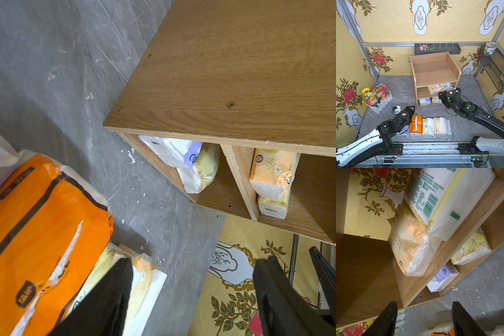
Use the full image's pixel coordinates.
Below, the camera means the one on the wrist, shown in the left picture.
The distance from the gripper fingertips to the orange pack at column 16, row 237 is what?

approx 11.6cm

